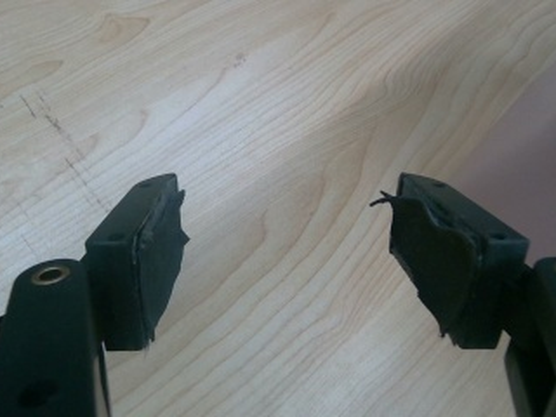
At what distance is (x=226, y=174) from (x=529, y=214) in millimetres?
155

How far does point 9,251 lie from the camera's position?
0.582 ft

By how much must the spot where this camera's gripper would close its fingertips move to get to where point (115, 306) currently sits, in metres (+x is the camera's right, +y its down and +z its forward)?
(-0.038, 0.018, -0.037)

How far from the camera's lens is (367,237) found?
0.234 meters

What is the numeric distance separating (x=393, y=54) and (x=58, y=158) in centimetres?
25.5

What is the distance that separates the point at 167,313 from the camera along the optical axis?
0.186m

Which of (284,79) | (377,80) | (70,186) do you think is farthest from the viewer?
(377,80)

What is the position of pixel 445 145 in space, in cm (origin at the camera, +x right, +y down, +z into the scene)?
(12.3, -4.6, 28.1)

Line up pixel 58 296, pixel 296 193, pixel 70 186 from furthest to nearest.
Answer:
pixel 296 193, pixel 70 186, pixel 58 296

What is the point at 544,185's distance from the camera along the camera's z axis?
0.166 metres

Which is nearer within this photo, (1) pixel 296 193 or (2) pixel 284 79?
(1) pixel 296 193

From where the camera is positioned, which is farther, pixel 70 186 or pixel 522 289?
pixel 70 186

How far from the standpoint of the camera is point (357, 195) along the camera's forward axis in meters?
0.243

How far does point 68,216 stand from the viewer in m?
0.191

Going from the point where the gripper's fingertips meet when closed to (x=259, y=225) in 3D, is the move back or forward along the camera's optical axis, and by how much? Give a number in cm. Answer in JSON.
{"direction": "forward", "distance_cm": 10.6}

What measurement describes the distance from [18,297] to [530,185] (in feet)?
0.637

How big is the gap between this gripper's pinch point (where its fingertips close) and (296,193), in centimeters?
12.1

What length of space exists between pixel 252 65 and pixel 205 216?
0.118 meters

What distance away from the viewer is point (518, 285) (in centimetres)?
7.5

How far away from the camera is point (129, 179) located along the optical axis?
20.7 cm

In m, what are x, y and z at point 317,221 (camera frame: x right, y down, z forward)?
(0.023, 0.008, 0.228)

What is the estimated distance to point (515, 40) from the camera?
1.164 feet

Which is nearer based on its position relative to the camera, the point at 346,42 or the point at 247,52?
the point at 247,52

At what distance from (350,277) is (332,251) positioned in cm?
1.8

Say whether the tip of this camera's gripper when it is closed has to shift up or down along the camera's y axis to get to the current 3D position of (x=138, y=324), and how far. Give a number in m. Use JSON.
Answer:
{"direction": "down", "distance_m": 0.022}

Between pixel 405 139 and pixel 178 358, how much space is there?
0.207 meters

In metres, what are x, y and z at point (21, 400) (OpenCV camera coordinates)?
(-0.033, 0.025, 0.047)
